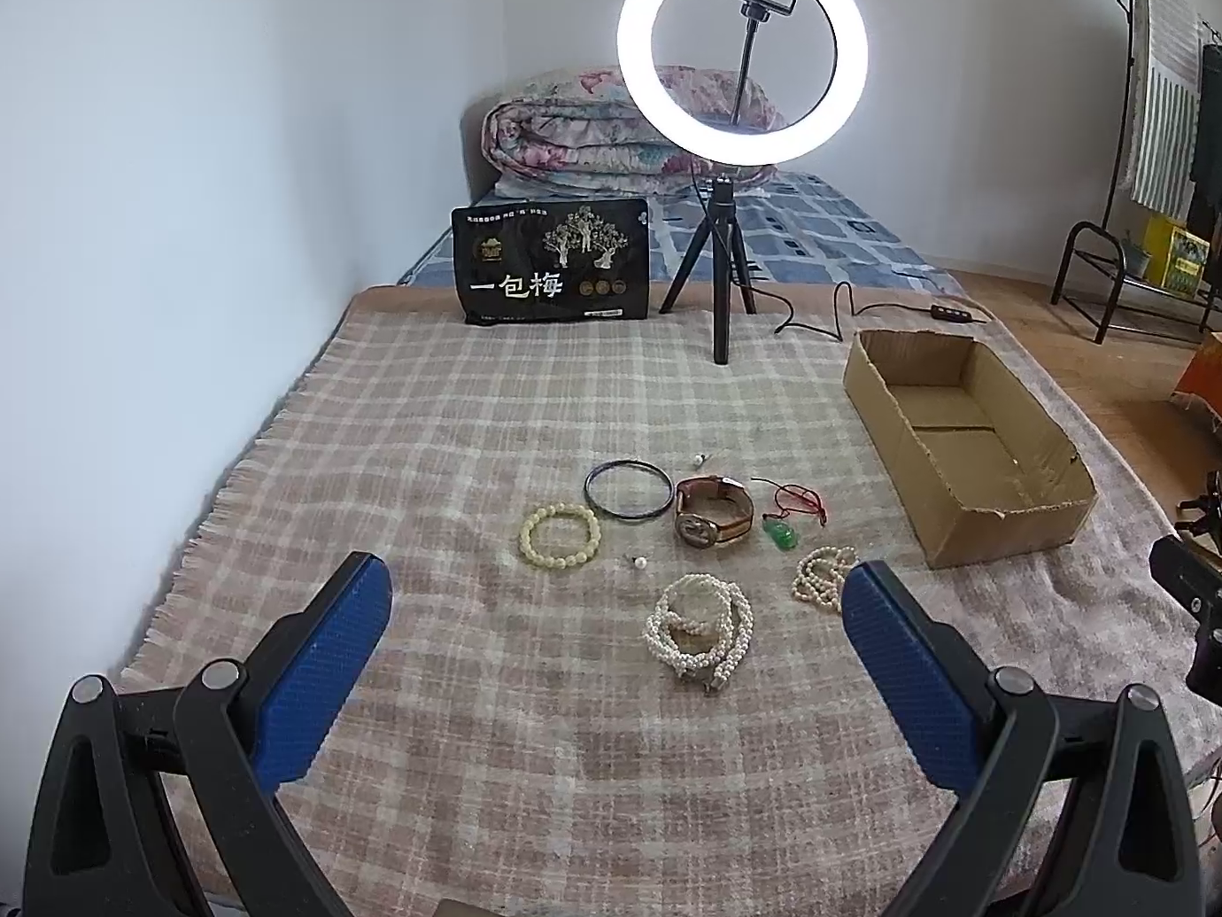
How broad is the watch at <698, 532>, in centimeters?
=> 6 centimeters
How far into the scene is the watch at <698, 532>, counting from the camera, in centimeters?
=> 38 centimeters
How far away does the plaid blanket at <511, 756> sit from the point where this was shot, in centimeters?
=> 25 centimeters
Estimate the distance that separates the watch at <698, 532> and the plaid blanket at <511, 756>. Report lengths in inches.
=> 8 inches
